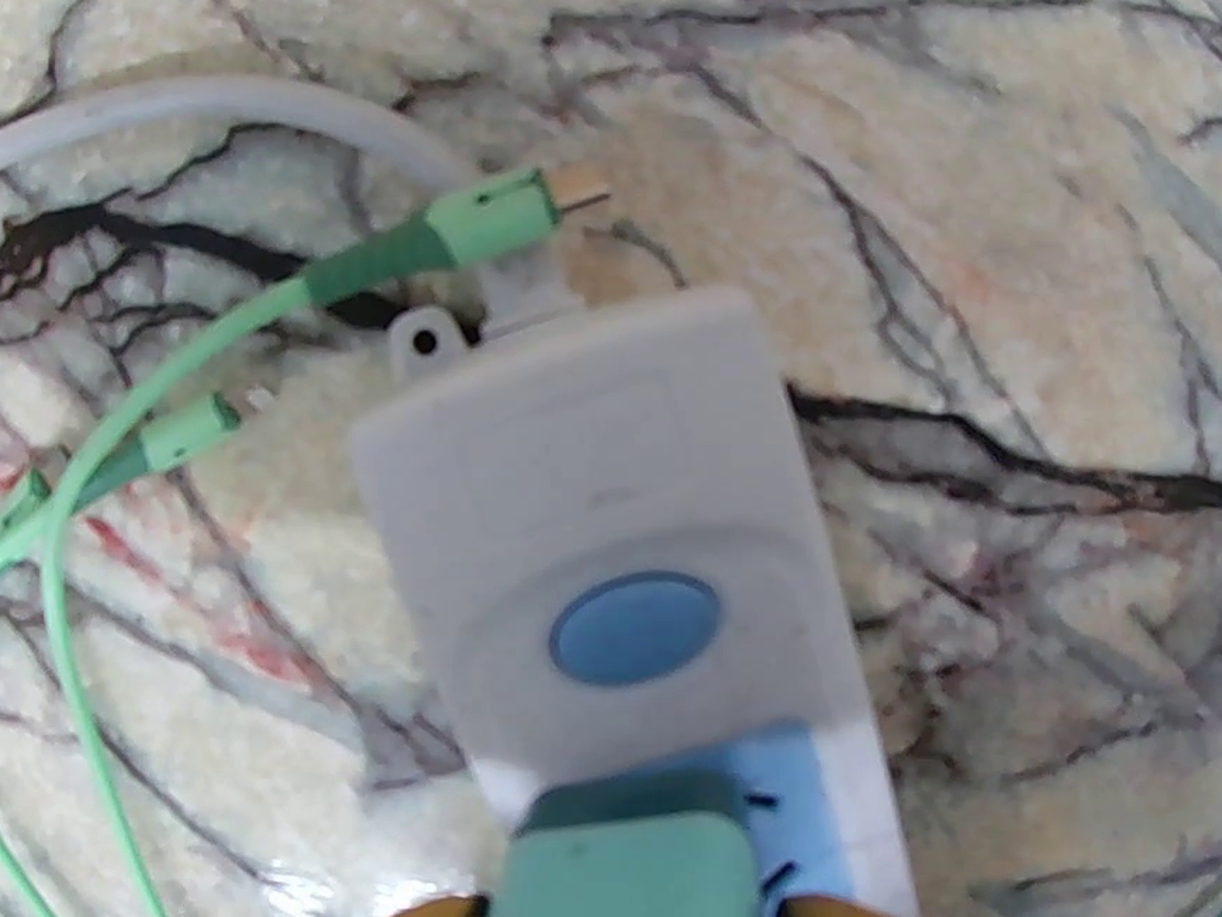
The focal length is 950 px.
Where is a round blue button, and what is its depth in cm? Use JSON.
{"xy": [641, 627], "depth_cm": 11.0}
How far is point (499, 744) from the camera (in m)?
0.11
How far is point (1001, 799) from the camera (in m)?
0.15
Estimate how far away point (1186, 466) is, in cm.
14.4
